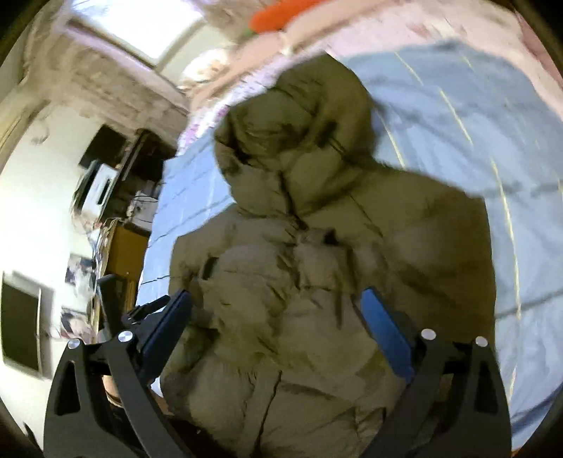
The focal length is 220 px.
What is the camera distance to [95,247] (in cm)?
120.5

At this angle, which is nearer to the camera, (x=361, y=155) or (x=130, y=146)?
(x=361, y=155)

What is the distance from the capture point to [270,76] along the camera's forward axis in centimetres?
71.1

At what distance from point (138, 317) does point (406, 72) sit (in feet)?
2.224

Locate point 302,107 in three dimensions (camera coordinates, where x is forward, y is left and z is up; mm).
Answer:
(313, -40, 201)

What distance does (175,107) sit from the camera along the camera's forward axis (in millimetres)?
1344

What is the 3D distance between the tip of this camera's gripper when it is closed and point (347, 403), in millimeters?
211

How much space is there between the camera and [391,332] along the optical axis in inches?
3.04

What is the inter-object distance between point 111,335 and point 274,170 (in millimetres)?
355

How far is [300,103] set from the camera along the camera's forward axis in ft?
1.025

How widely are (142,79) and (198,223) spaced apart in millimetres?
1434

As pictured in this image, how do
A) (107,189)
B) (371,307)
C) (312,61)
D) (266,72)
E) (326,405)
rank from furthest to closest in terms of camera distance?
(107,189) > (266,72) > (312,61) > (326,405) > (371,307)

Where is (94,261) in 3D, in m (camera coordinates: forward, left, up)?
(1.193, 1.399, -0.234)

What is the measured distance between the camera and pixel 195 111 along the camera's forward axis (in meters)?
1.075

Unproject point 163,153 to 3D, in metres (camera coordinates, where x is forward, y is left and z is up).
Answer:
(1.716, 1.061, 0.715)

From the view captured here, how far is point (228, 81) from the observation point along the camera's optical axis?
36.32 inches

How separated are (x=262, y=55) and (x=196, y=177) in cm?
71.6

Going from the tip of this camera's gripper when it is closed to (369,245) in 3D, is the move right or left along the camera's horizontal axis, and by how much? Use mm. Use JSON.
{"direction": "right", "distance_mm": 120}

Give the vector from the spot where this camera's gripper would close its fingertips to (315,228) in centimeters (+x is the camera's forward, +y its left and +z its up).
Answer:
(20.1, -5.7, 4.0)

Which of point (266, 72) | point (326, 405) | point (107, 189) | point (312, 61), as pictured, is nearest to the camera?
point (326, 405)

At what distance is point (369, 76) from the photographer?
0.390m

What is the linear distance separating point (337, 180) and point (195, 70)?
3.746 feet

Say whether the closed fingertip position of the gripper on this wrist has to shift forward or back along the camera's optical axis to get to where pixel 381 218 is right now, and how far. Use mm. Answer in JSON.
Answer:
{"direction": "forward", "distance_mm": 144}

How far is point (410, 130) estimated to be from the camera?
0.289 metres

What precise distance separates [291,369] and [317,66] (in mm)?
444

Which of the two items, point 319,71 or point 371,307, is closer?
point 371,307
